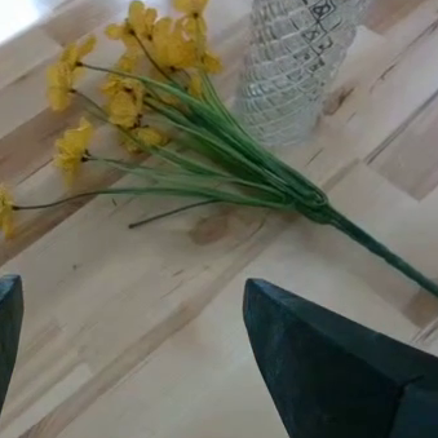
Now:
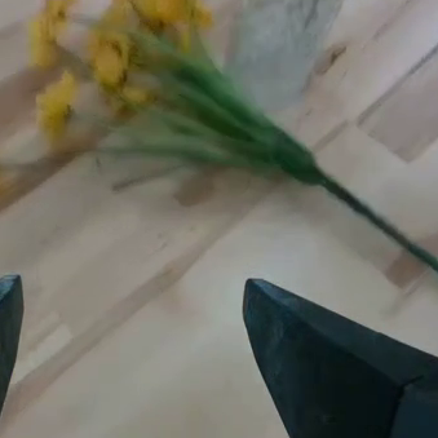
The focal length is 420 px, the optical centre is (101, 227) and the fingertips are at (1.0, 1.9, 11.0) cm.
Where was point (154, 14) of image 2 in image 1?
[166, 61]
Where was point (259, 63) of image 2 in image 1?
[268, 106]
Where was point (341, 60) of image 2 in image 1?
[349, 101]
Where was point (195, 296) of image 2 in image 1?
[211, 333]
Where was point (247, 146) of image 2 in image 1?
[260, 185]
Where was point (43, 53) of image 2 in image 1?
[61, 99]
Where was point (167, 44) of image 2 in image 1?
[178, 89]
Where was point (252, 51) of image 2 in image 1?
[261, 93]
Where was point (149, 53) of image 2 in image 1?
[161, 98]
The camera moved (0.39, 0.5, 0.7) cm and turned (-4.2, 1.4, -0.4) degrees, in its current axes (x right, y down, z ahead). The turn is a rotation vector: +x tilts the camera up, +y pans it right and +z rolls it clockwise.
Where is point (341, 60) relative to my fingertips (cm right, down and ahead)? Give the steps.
Match in image 1: (349, 101)
Lens distortion: small, but the parallax is too slight for a reliable depth
Depth ≈ 27.6 cm
Right of the camera ≈ 16.0 cm
Down from the camera ≈ -11.2 cm
Offset = (right, down, depth) - fingertips = (16.0, -11.2, 27.6) - (1.0, 1.9, 11.0) = (15.0, -13.1, 16.6) cm
If I closed now, would that point be between the fingertips? no
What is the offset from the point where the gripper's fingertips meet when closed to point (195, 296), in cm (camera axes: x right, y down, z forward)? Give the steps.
Match in image 1: (211, 333)
Lens distortion: small
Corrected for the turn = (211, 333) rotated by (4.2, -1.4, 0.4) degrees = (198, 301)
Parallax in y = 301 - 296 = 5 px, too small to triangulate
Depth ≈ 22.7 cm
Right of the camera = (x - centre x) × depth / focal length = (195 - 101) × 22.7 / 420 = 5.1 cm
Down from the camera = (y - centre y) × depth / focal length = (296 - 227) × 22.7 / 420 = 3.7 cm
Offset = (right, down, depth) - fingertips = (5.1, 3.7, 22.7) - (1.0, 1.9, 11.0) = (4.1, 1.8, 11.7) cm
If I closed now, would that point be between the fingertips? no
